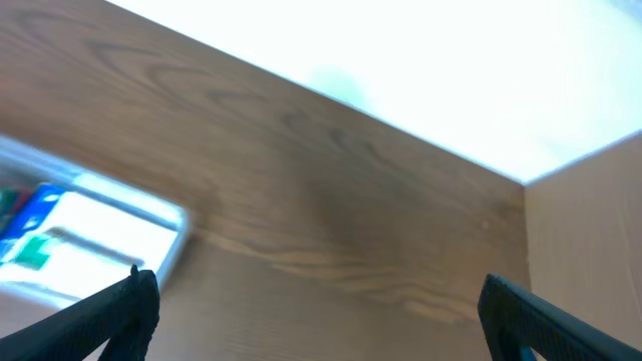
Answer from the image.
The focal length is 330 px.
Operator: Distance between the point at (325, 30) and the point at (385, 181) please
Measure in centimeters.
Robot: 28.5 cm
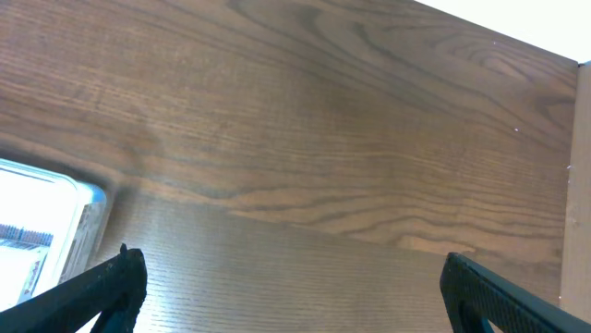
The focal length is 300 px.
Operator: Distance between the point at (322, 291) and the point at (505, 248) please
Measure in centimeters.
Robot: 28.1 cm
